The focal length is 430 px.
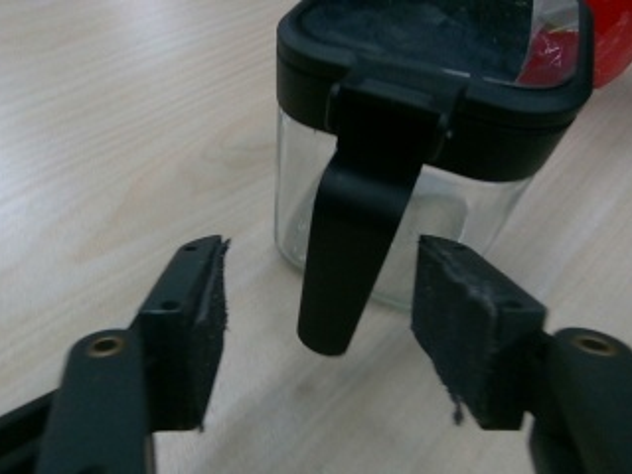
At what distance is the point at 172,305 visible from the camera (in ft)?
0.235

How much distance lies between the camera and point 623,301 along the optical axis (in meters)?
0.170

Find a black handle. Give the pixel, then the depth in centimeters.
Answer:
[352,245], 8.6 centimeters

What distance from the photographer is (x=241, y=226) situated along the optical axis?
0.577 feet

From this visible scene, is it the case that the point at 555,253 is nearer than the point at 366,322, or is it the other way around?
the point at 366,322

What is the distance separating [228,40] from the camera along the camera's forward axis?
277 millimetres

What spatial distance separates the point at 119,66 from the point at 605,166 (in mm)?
271

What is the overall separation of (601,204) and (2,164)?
0.275 meters

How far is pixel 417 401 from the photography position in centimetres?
13.7

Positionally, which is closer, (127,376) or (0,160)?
(127,376)

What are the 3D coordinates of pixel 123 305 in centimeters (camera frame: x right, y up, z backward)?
(-6.8, -2.4, -14.7)

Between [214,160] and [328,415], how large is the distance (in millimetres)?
125

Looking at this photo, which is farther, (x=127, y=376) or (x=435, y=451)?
(x=435, y=451)

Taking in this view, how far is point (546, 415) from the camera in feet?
0.222

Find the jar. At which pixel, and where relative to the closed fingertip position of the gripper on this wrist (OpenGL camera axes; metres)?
[461,139], offset (0.031, 0.030, 0.014)

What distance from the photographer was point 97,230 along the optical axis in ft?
0.547

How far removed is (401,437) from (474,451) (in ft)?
0.071

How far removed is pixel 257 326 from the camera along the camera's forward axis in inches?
5.81

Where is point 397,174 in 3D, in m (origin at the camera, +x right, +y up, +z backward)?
(0.018, 0.013, -0.094)
